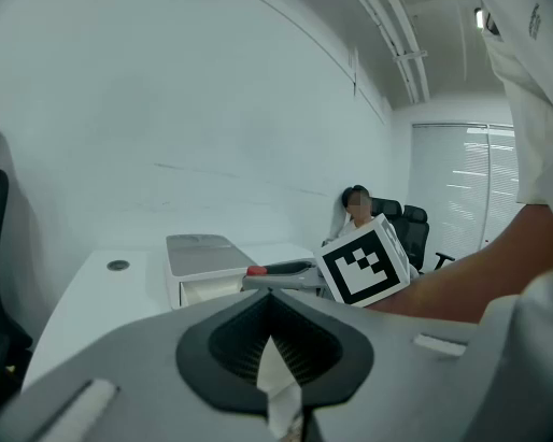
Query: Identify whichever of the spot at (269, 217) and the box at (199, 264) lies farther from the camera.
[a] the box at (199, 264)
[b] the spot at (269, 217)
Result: b
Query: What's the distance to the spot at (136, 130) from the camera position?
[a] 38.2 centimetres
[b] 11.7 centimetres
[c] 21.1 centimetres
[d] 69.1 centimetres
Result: a
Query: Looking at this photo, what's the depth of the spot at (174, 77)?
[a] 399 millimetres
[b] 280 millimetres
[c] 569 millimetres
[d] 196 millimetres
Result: a
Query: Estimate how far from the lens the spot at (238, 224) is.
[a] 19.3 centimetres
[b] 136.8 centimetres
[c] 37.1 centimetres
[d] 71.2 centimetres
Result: d
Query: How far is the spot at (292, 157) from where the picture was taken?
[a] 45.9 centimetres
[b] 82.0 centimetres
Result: b
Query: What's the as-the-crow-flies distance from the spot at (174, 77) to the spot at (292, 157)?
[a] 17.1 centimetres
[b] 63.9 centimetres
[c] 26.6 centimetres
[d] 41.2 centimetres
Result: b
